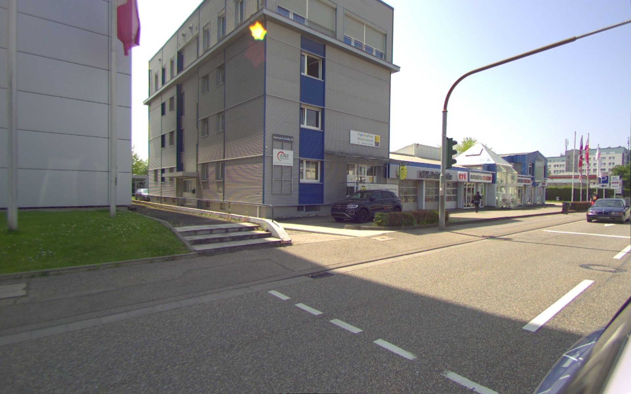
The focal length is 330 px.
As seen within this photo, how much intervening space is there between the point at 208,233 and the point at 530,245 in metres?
9.10

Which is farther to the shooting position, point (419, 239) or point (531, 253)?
point (419, 239)

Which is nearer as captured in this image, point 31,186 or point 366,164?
point 31,186

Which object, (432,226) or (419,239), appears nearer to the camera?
(419,239)

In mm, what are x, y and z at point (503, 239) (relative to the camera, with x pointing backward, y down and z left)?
(-10662, 1465, -6289)

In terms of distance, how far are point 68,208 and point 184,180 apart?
655 inches

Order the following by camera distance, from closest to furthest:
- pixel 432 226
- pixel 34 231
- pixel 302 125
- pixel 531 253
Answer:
pixel 34 231 → pixel 531 253 → pixel 432 226 → pixel 302 125

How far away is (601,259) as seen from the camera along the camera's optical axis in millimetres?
7482

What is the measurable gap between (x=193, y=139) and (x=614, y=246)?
23.7 m

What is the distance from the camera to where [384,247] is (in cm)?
863

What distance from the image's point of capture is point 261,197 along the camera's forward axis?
16.6m

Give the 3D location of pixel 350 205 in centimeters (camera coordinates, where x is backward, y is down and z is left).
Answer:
(-1527, 56, -182)

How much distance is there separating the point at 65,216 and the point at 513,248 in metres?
12.4

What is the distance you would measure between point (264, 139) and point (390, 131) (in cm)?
1056

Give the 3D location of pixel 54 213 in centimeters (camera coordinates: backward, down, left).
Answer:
(-958, 57, 755)

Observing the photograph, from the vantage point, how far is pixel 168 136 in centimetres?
2817

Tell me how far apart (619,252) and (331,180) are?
1312 centimetres

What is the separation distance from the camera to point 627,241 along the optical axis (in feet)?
34.3

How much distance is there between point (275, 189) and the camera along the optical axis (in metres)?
16.9

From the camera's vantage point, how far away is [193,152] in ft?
80.4

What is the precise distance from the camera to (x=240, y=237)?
26.3 feet

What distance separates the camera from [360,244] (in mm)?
8711

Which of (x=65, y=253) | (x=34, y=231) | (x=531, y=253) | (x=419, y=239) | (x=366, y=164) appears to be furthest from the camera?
(x=366, y=164)
